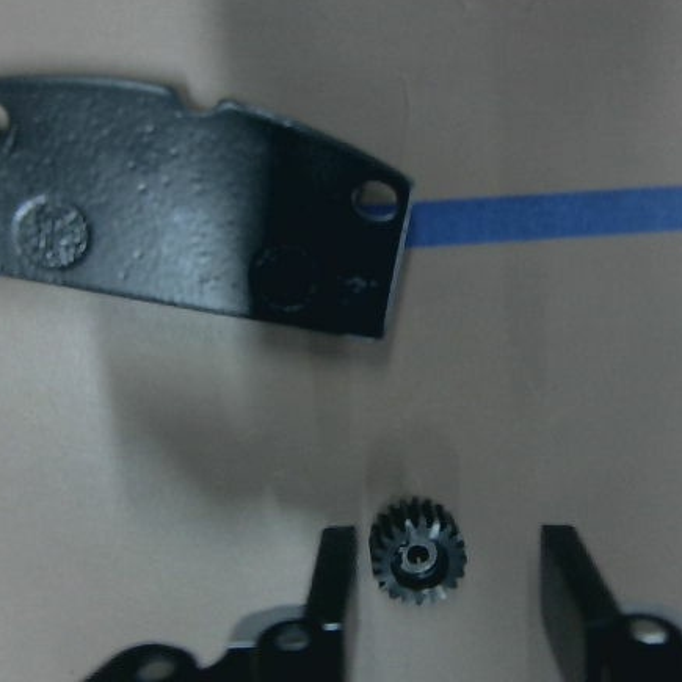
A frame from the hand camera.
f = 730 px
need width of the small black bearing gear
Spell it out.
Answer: two centimetres
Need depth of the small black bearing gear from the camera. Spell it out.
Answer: seventeen centimetres
